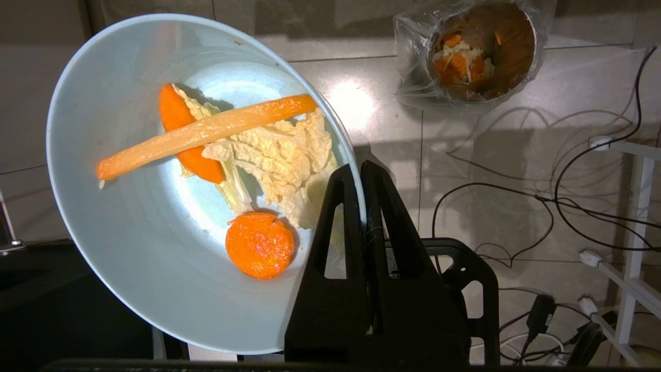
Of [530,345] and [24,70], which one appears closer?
[24,70]

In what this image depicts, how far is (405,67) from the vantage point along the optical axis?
2.204ft

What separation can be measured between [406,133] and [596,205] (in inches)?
22.84

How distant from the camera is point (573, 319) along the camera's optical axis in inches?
40.98

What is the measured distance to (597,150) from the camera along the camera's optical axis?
2.967 feet

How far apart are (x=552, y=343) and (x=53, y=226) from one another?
5.028ft

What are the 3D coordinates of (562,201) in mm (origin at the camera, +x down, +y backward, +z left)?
(38, -953, -671)

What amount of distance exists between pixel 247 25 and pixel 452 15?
2.023ft

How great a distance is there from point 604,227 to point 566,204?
0.129 m

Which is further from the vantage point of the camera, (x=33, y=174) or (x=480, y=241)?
(x=480, y=241)

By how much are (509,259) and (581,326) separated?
12.96 inches

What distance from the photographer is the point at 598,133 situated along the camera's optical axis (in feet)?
2.928

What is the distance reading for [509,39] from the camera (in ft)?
2.286

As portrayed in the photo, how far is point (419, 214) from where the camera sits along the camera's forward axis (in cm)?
103.3

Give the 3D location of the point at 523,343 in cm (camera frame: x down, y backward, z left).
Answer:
(51.4, -109.2, -63.8)

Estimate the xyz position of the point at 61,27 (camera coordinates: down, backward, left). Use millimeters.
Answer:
(-443, -900, 740)

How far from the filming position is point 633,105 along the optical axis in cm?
86.3

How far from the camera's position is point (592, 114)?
88.4cm

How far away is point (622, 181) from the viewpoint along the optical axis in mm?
913

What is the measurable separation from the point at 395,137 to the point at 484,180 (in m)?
0.292

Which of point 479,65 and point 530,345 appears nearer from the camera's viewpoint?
point 479,65
